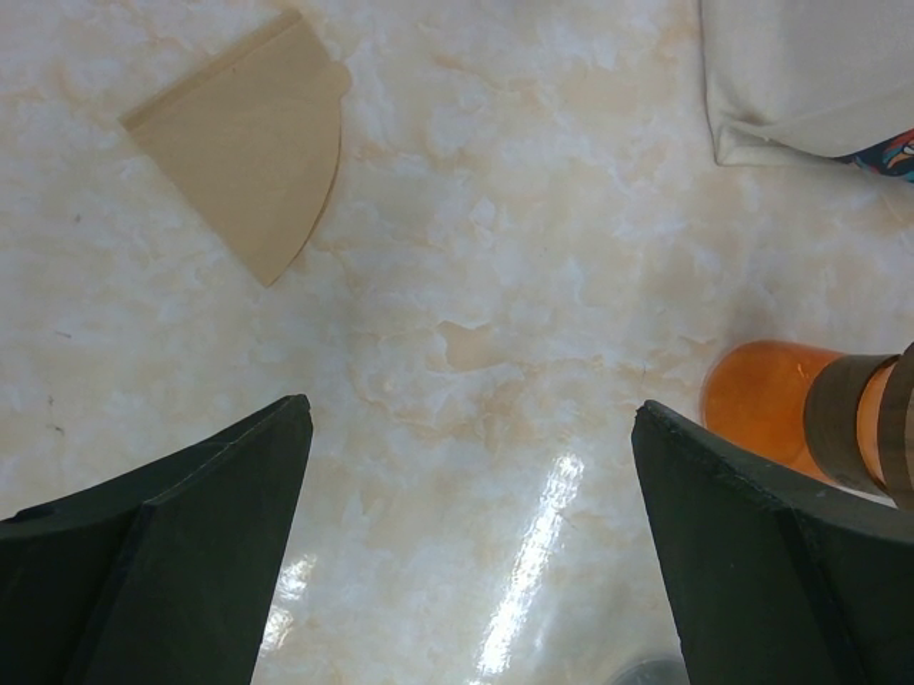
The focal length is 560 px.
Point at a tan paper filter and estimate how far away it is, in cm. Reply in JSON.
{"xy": [243, 134], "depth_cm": 30.4}
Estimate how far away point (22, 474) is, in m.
0.279
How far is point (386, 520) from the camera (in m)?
0.311
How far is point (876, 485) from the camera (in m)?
0.241
